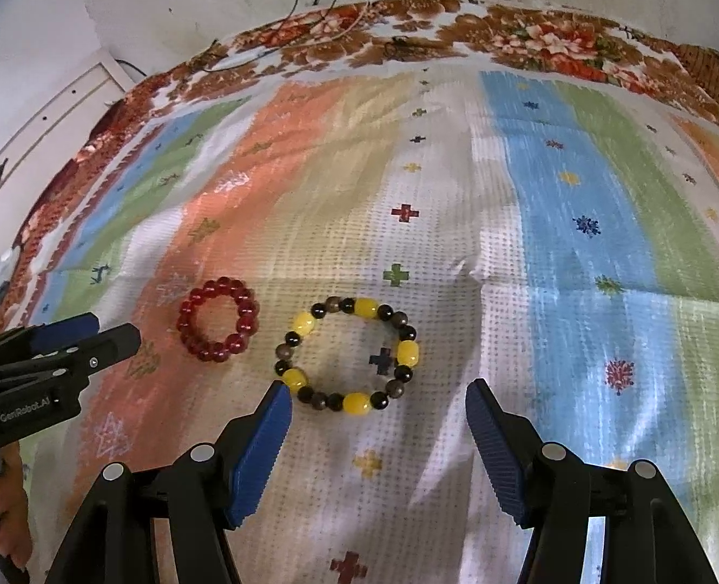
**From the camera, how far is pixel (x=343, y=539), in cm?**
around 13.1 centimetres

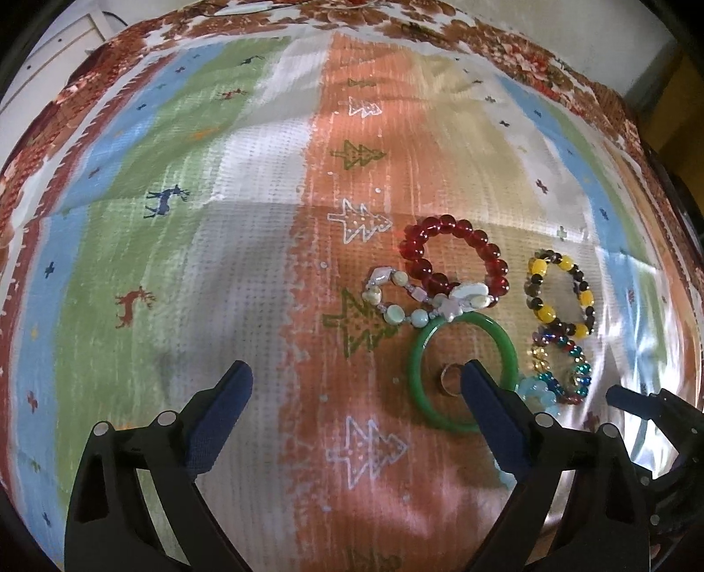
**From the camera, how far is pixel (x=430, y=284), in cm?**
around 15.9 centimetres

